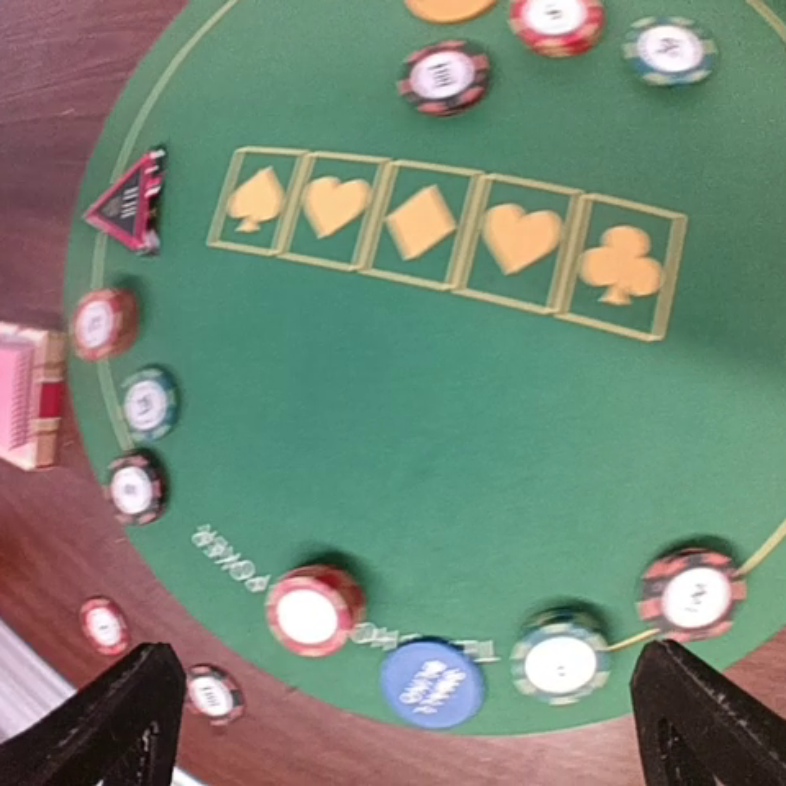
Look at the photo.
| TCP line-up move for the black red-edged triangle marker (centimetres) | 16.4 to the left / 6.6 up |
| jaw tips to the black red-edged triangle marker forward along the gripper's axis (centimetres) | 24.1 |
